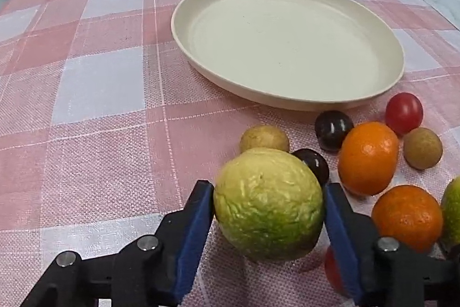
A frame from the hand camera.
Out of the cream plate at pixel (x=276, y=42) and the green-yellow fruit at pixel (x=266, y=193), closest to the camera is the green-yellow fruit.
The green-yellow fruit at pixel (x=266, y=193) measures 43mm across.
